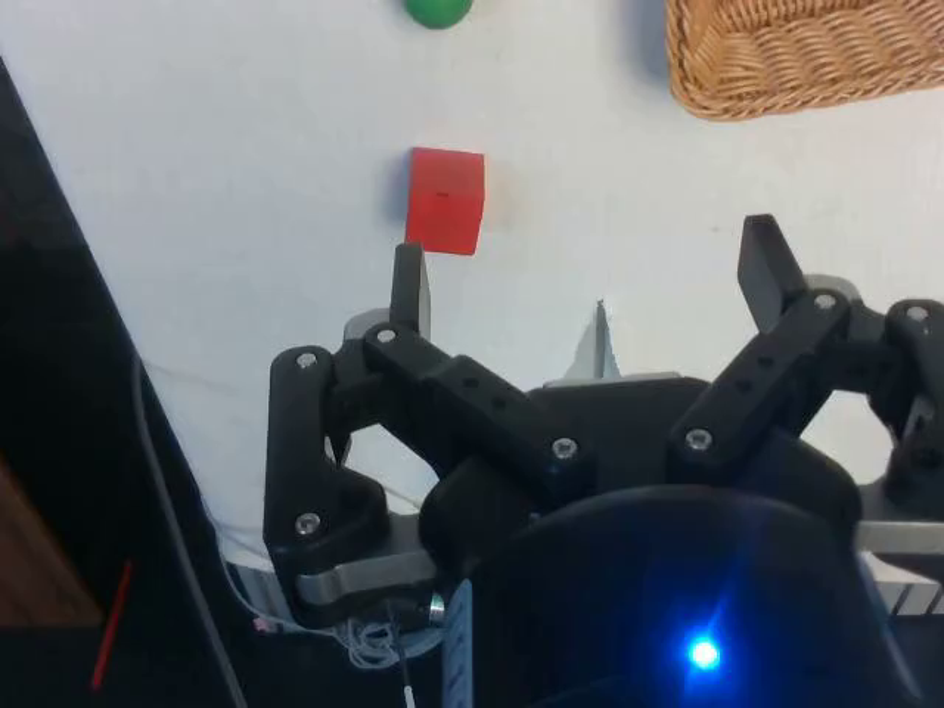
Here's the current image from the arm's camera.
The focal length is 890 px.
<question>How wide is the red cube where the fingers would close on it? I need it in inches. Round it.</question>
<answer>~2 inches</answer>
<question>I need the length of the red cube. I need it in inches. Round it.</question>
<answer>~3 inches</answer>
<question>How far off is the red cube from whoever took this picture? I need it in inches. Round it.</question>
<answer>~23 inches</answer>
